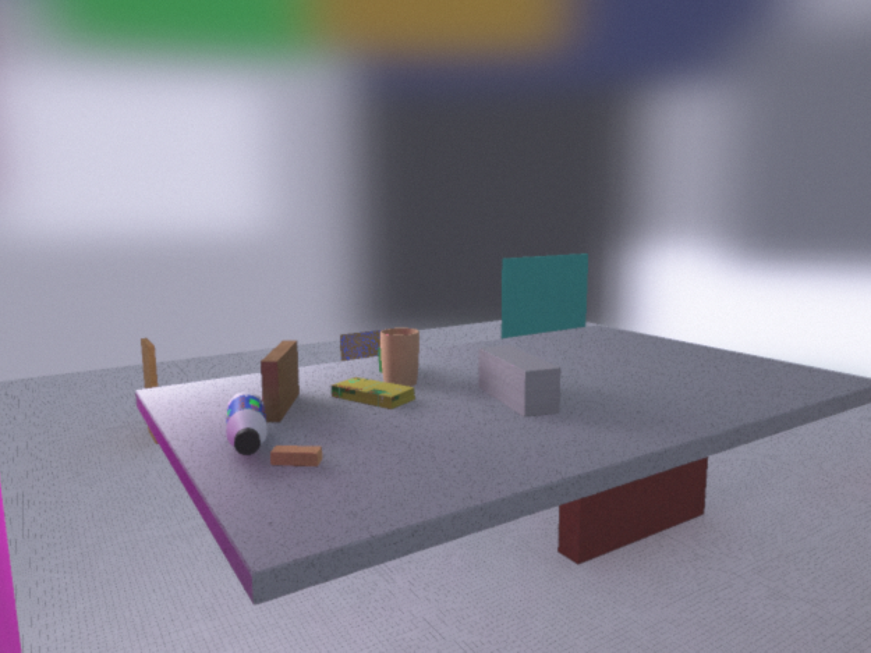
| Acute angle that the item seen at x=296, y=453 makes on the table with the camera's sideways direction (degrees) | 5 |
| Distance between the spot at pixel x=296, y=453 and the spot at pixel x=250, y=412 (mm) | 90 |
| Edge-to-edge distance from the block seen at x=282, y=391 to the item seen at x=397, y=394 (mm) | 54 |
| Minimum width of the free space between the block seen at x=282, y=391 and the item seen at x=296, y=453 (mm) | 134 |
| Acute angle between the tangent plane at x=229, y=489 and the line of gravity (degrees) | 90 |
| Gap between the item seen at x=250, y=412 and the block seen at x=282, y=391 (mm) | 6 |
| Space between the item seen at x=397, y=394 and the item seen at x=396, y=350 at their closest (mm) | 36 |
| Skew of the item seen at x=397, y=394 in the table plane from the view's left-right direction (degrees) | 34 |
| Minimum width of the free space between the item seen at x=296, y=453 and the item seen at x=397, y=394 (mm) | 204 |
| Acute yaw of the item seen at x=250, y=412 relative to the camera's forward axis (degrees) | 17 |
